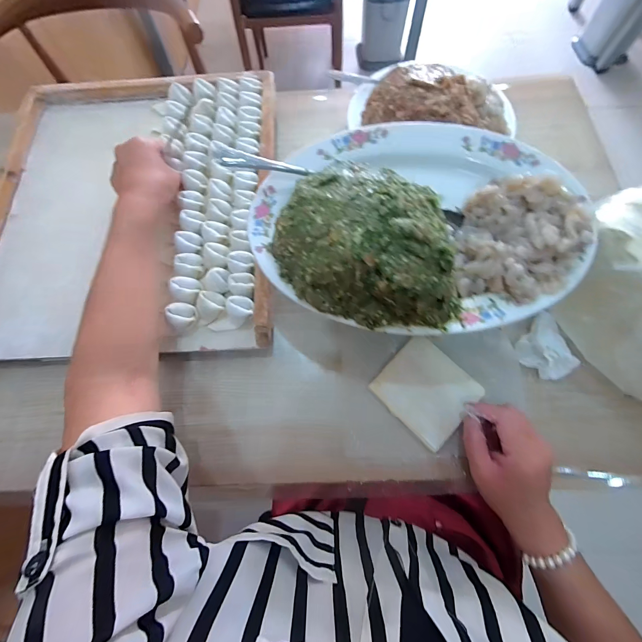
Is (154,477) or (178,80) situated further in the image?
(178,80)

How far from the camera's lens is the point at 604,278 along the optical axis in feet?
1.028

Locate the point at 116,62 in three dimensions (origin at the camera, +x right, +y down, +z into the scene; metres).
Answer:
(-0.733, -0.929, 1.159)

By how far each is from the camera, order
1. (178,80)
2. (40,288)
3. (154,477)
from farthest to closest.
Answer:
(178,80)
(40,288)
(154,477)

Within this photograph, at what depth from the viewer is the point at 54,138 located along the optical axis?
1.626ft

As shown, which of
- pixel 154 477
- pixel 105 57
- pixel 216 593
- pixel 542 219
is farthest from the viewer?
pixel 105 57

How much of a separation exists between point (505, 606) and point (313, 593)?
0.153 metres

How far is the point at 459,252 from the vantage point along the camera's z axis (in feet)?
1.105

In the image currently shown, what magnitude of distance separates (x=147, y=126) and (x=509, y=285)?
573mm

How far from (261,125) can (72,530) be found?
1.627ft

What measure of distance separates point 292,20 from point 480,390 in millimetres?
1622

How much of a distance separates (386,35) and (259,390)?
186.3 cm

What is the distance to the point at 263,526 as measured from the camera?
11.31 inches

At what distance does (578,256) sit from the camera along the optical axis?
309 mm

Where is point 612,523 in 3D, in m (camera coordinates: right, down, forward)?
(0.926, 0.644, 1.025)

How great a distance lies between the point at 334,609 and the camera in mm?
234

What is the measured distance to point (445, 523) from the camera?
1.419 feet

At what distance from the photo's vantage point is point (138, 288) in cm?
33.7

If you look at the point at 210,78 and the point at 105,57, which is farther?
the point at 105,57

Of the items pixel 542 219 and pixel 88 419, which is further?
pixel 542 219

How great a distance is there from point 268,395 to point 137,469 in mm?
182

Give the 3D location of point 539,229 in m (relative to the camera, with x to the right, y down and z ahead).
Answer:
(0.204, -0.085, 0.300)

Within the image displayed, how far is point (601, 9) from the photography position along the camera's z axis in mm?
1495
